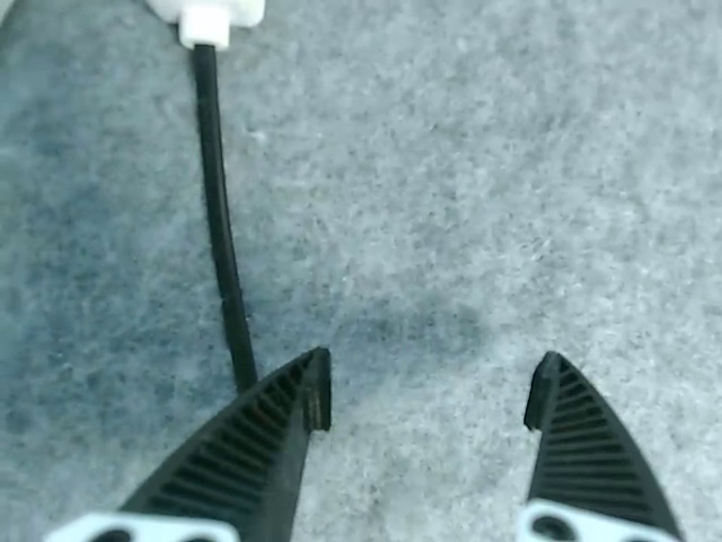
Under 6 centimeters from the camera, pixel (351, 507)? Nope
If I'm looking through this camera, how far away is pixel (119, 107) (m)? Roughly 0.134 meters
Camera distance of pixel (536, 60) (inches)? Roughly 5.5 inches
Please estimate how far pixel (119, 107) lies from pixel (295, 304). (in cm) Roughly 6.9 centimeters
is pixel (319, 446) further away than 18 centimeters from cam Nope
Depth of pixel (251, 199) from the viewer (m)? Roughly 0.137 meters
